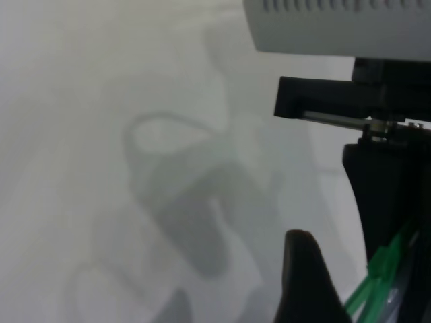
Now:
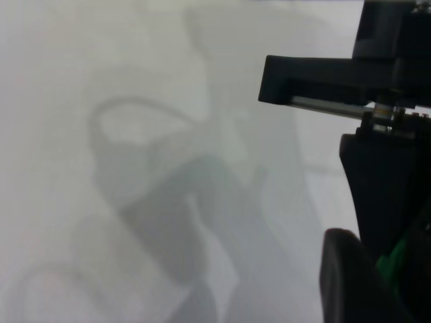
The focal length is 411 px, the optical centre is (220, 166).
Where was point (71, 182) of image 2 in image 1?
[109, 189]
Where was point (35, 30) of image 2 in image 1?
[73, 53]
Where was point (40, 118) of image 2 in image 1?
[80, 132]
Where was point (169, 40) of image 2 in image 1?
[192, 57]
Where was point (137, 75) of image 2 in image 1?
[164, 91]
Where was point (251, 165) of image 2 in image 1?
[268, 171]
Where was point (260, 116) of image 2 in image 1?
[277, 125]
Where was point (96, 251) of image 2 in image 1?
[132, 250]
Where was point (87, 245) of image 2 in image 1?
[125, 244]
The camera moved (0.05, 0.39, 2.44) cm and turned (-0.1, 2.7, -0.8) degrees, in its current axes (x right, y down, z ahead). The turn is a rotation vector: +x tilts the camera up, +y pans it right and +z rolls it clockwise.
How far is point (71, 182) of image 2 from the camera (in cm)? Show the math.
In image 1: (109, 189)
Lens distortion: small
Corrected for the turn = (109, 189) rotated by (0.1, -2.7, 0.8) degrees = (88, 187)
Parallax in x = 88 - 71 = 17 px
Pixels from centre = 88 - 220 = -132 px
Depth = (focal length · move right - pixels from centre · move ahead) / parallax = (411 · 0.05 - (-132) · 2.44) / 17 = (20.55 - (-322.08)) / 17 = 342.63 / 17 = 20.2 cm
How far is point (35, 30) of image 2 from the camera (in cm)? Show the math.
In image 1: (73, 53)
Lens distortion: small
Corrected for the turn = (73, 53) rotated by (0.1, -2.7, 0.8) degrees = (52, 48)
Parallax in y = 48 - 30 = 18 px
Pixels from centre = 48 - 166 = -118 px
Depth = (focal length · move down - pixels from centre · move ahead) / parallax = (411 · 0.39 - (-118) · 2.44) / 18 = (160.29 - (-287.92)) / 18 = 448.21 / 18 = 24.9 cm
